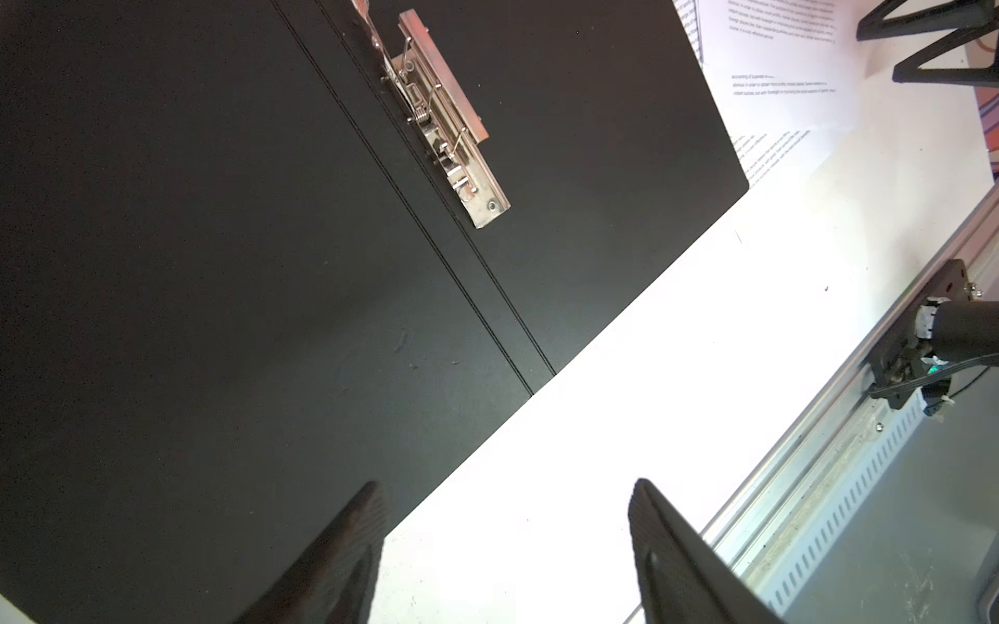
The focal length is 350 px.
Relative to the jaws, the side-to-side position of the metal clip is 3.3 centimeters to the left.
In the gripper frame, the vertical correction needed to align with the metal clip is 9.4 centimeters up.
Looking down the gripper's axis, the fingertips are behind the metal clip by 16.5 centimeters.
